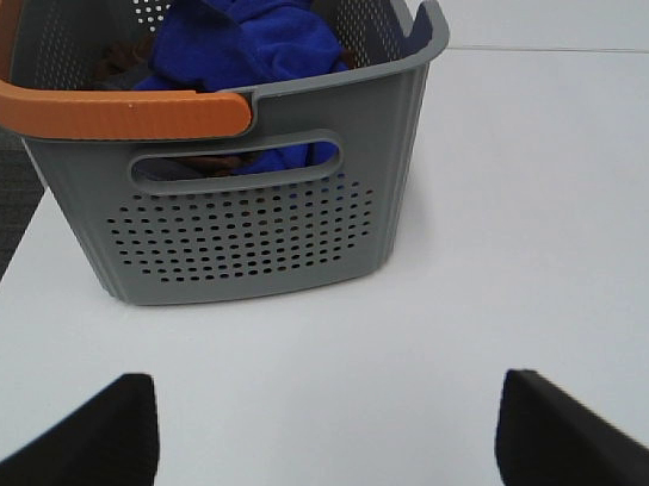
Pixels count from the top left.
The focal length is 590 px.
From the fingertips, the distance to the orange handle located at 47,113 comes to 0.244 m.
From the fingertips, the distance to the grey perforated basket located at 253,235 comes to 0.275 m.
